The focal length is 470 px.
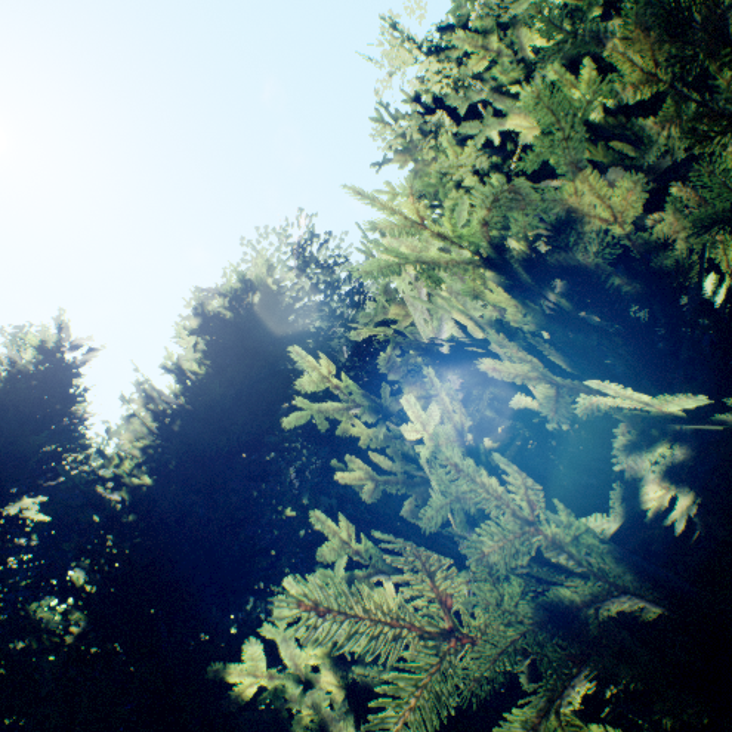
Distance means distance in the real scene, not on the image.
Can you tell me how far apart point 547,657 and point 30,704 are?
8.72 m

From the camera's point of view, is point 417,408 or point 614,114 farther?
point 614,114

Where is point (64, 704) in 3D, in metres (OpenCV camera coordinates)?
(-4.66, 5.21, 7.56)

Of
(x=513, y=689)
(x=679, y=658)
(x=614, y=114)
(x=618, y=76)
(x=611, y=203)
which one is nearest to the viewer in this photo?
(x=679, y=658)

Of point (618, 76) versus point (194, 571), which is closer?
point (618, 76)

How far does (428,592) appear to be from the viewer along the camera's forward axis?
2144mm

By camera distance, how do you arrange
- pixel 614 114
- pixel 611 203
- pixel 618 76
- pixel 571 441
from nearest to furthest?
pixel 611 203 → pixel 571 441 → pixel 614 114 → pixel 618 76

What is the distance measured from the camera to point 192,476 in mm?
10823

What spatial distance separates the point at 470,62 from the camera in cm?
750

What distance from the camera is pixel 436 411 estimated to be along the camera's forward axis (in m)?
4.78

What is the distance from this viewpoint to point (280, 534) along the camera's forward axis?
39.2ft

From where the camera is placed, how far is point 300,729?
5084mm

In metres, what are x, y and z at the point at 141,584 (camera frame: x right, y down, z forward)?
(-4.53, 4.39, 9.76)

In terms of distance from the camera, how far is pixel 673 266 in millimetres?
3575

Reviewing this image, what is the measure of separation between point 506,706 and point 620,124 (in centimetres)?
647

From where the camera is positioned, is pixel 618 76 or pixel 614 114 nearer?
pixel 614 114

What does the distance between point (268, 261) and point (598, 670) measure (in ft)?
53.4

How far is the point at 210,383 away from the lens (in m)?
12.0

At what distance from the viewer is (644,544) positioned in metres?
4.11

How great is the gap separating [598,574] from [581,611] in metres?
0.23

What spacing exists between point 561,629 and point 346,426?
4.64 metres

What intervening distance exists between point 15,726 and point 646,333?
69.5 ft

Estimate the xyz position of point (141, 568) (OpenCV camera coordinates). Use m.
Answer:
(-4.55, 4.07, 9.78)
